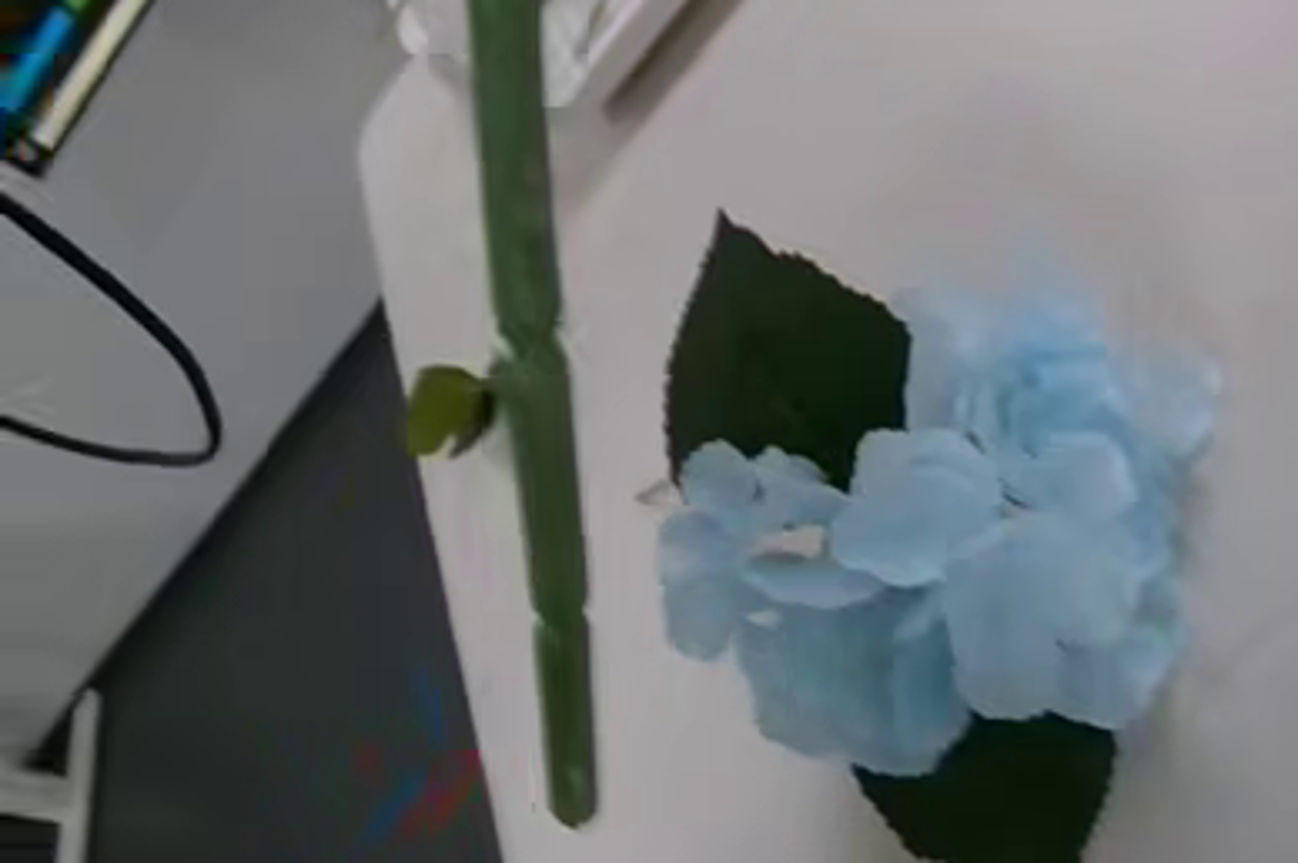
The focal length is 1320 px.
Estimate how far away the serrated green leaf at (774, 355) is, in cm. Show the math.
Real size ~ 6.9 cm
Edge pixels: (678, 345), (904, 369)
Apparent size = sqrt((904 - 678)**2 + (369 - 345)**2) = 227 px
Distance from the camera = focal length * real size / apparent size = 1320 * 6.9 / 227 = 40.1 cm
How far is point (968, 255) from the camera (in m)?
0.511
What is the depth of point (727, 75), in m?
0.705
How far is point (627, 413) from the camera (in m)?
0.628
